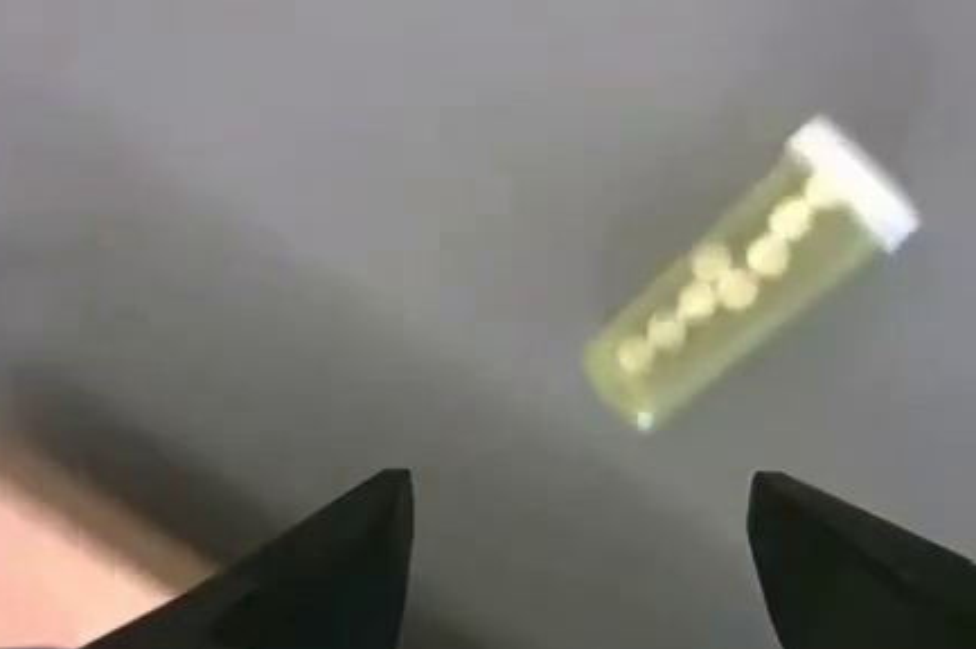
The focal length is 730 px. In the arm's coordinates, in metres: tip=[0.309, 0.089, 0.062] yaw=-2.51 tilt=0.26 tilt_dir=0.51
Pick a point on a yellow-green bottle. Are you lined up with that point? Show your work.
Yellow-green bottle: pixel (823, 217)
Where the gripper would land: (632, 379)
Error right in the picture ~ 0.037 m
Error up in the picture ~ 0.036 m
Picture right, in the arm's axes = (cos(yaw), sin(yaw)) = (cos(-2.51), sin(-2.51)) = (-0.807, -0.590)
Picture up, in the arm's axes = (-sin(yaw), cos(yaw)) = (0.590, -0.807)
Move = error right * picture right + error up * picture up = 0.037 * (-0.807, -0.590) + 0.036 * (0.590, -0.807) = (-0.009, -0.051) m
New position = tip + move = (0.309, 0.089) + (-0.009, -0.051) = (0.300, 0.038) m
Length of the move = sqrt((-0.009)**2 + (-0.051)**2) = 0.052 m
Lined up (within 0.02 m)? 0.052 >= 0.02, so no
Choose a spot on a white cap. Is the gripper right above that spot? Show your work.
White cap: pixel (819, 143)
Where the gripper would land: (632, 379)
Error right in the picture ~ 0.034 m
Error up in the picture ~ 0.051 m
Picture right, in the arm's axes = (cos(yaw), sin(yaw)) = (cos(-2.51), sin(-2.51)) = (-0.807, -0.590)
Picture up, in the arm's axes = (-sin(yaw), cos(yaw)) = (0.590, -0.807)
Move = error right * picture right + error up * picture up = 0.034 * (-0.807, -0.590) + 0.051 * (0.590, -0.807) = (0.003, -0.061) m
New position = tip + move = (0.309, 0.089) + (0.003, -0.061) = (0.312, 0.028) m
Length of the move = sqrt(0.003**2 + (-0.061)**2) = 0.061 m
Lined up (within 0.02 m)? 0.061 >= 0.02, so no
